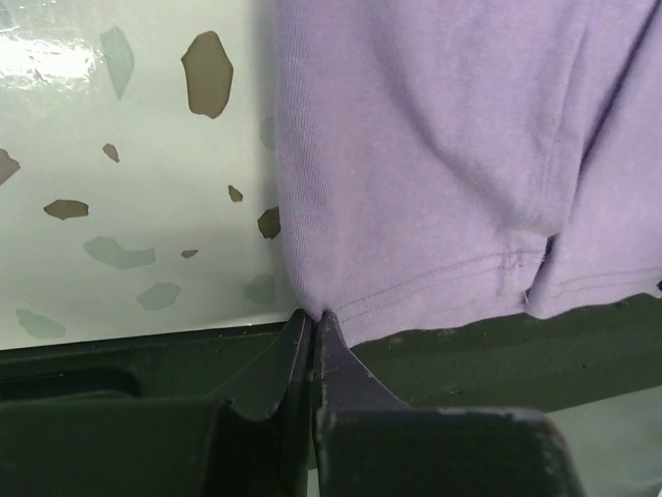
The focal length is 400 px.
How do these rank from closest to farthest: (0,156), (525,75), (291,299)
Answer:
(0,156), (525,75), (291,299)

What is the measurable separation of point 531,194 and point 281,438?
0.129 metres

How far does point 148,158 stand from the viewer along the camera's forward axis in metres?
0.109

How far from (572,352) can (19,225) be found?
0.282 m

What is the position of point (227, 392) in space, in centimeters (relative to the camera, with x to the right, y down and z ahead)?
(-2.1, 2.6, 7.5)

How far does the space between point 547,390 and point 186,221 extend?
0.848 feet

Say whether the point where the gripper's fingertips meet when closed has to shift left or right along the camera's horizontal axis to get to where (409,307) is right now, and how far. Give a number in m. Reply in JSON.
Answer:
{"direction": "right", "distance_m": 0.037}

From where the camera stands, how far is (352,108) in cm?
11.5

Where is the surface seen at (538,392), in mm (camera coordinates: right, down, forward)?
(133, 94, 265)

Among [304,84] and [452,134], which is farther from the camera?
[452,134]

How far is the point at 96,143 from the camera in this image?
0.338ft

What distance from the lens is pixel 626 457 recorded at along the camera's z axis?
0.434 meters

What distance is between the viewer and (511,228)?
0.158m

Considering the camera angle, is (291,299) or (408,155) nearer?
(408,155)

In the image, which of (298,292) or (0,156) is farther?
(298,292)

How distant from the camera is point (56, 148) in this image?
10.1 centimetres

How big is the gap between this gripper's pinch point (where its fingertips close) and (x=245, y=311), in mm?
27

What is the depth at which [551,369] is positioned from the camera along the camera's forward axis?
0.252m

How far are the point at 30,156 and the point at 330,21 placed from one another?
0.083 metres

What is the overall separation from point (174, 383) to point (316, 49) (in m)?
0.132

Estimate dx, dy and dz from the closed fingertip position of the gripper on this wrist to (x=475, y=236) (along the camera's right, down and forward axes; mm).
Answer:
(62, -30, 9)

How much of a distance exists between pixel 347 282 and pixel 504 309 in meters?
0.089

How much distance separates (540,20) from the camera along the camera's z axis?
0.119 metres

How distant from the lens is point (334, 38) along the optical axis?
0.103 meters

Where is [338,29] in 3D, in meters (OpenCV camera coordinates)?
(0.000, -0.057, 0.102)

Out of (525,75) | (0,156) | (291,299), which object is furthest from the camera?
(291,299)

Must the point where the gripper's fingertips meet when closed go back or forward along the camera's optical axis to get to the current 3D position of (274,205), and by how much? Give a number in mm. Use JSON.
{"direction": "back", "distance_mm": 18}
